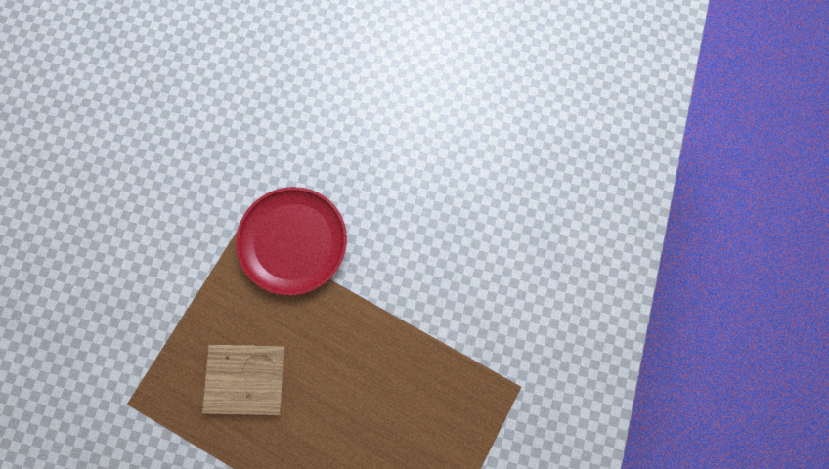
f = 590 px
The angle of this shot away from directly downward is 12°.
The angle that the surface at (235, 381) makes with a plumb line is 90°.
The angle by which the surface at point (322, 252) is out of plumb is 90°.
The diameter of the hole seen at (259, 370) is 5 centimetres.
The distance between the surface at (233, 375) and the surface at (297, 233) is 23 centimetres.
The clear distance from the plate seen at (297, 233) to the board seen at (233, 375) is 7 centimetres.
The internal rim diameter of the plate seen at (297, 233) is 16 centimetres.
